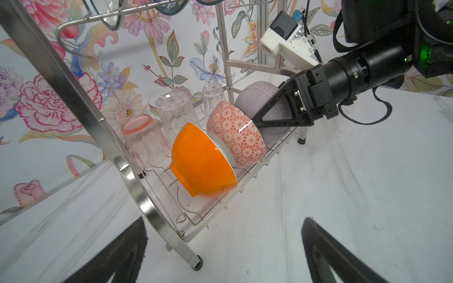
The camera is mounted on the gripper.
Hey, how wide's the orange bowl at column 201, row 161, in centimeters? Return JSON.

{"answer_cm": 6.7}

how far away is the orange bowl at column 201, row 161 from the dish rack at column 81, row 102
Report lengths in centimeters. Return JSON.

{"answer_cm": 13.0}

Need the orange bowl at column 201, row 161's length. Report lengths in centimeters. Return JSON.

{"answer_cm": 10.0}

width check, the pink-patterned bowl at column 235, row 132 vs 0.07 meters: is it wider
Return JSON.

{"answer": false}

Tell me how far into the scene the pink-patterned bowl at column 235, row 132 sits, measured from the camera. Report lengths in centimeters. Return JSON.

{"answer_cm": 22.7}

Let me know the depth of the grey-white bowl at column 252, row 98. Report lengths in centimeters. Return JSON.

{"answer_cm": 26.7}

